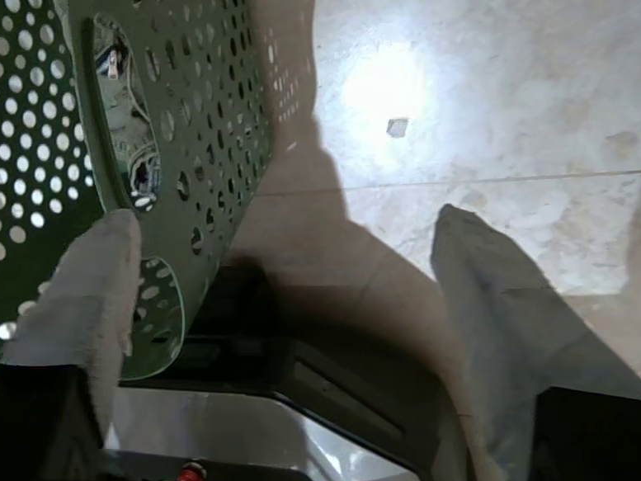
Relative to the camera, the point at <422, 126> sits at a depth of 56.5 centimeters.
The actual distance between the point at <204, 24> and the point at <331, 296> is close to 39.4 centimeters.
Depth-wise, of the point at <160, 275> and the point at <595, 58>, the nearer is the point at <160, 275>.
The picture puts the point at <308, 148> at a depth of 60.1 centimeters.
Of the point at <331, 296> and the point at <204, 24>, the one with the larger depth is the point at <331, 296>.
